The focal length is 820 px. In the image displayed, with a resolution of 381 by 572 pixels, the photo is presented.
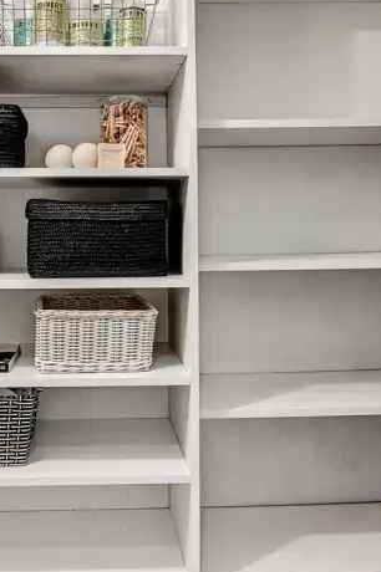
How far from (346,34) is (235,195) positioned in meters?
0.51

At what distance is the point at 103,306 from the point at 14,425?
0.32m

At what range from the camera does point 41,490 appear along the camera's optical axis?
217 cm

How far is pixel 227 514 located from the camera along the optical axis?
2.15m

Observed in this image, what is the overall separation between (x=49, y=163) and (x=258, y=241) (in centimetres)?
61

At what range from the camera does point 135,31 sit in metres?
1.75

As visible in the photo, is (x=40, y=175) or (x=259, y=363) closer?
(x=40, y=175)

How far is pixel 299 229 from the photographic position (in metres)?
2.14

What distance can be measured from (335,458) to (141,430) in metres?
0.53

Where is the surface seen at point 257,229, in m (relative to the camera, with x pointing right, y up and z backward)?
(0.17, 0.15, -2.13)

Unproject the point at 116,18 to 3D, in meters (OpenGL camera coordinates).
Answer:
(-0.16, 0.59, -1.75)

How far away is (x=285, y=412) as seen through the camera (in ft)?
5.93

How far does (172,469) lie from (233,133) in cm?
74

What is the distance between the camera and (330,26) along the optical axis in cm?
209

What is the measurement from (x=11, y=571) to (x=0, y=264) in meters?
0.71

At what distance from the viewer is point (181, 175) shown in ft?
5.58

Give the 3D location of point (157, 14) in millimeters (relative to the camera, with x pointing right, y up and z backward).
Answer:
(-84, 711, -2077)

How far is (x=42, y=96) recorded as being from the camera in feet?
6.69

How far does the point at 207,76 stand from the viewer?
206 centimetres
